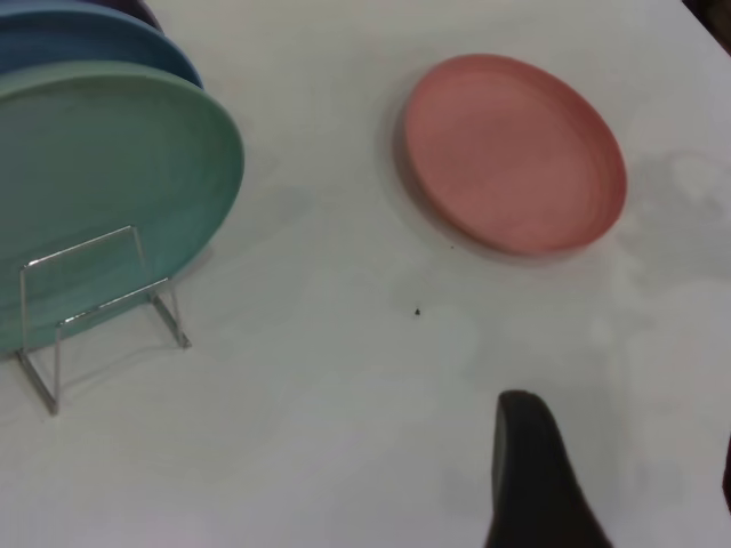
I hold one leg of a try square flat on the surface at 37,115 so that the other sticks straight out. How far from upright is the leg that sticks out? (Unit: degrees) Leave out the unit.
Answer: 90
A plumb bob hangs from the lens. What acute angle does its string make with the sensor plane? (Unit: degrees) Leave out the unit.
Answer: 57
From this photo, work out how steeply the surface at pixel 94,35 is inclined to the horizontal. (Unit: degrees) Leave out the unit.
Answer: 81
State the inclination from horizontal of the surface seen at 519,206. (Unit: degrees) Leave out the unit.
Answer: 0
